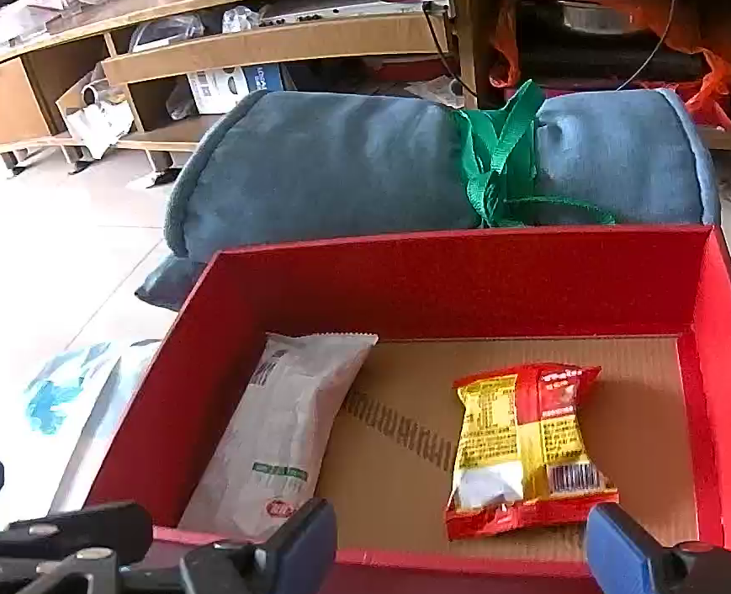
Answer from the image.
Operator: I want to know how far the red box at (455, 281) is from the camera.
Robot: 0.340 meters
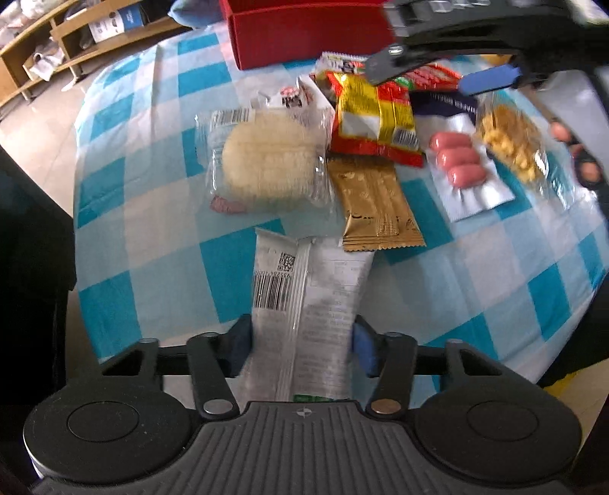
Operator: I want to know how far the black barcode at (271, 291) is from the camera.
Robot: 0.141 meters
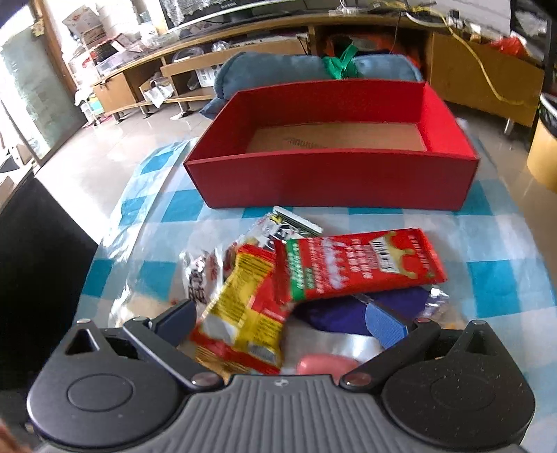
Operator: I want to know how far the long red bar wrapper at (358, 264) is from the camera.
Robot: 0.187 meters
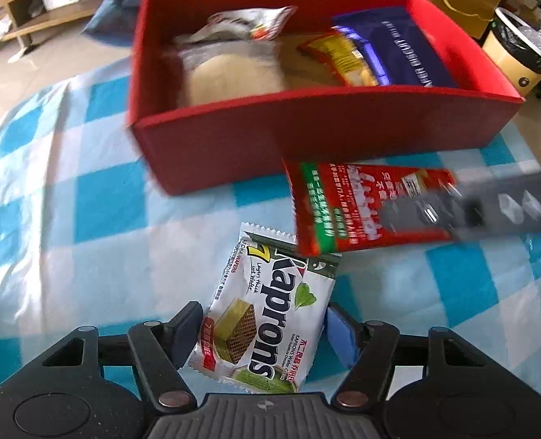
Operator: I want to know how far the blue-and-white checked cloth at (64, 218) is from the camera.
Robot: 0.178 meters
